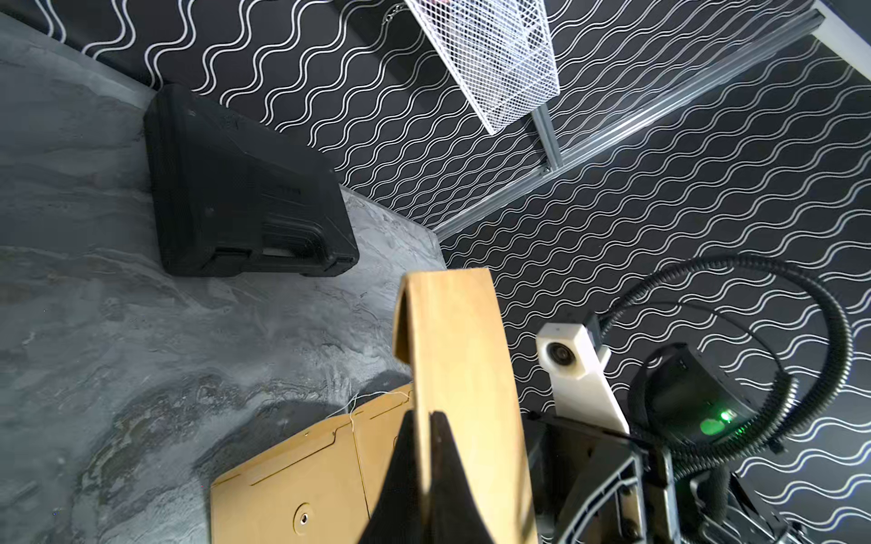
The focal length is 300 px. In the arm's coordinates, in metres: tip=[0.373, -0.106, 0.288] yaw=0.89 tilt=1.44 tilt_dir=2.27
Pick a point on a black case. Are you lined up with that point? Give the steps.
Black case: at (237, 189)
Where the gripper would land, going straight down: (84, 540)
Offset right in the image ~ -0.073 m, ignoring height (the point only appears right of the landing spot because of the viewpoint)
Offset up in the image ~ 0.252 m
Image right, in the arm's axes = (cos(yaw), sin(yaw)) = (cos(0.89), sin(0.89)) = (0.629, 0.777)
Image up, in the arm's axes = (-sin(yaw), cos(yaw)) = (-0.777, 0.629)
Move = offset right * image right + offset up * image up = -0.073 * (0.629, 0.777) + 0.252 * (-0.777, 0.629) = (-0.242, 0.102) m
Goal = tip + move = (0.373, -0.106) + (-0.242, 0.102) = (0.131, -0.004) m
Distance to move = sqrt((-0.242)**2 + 0.102**2) = 0.263 m
Lined up (within 0.02 m)? 0.263 >= 0.02, so no
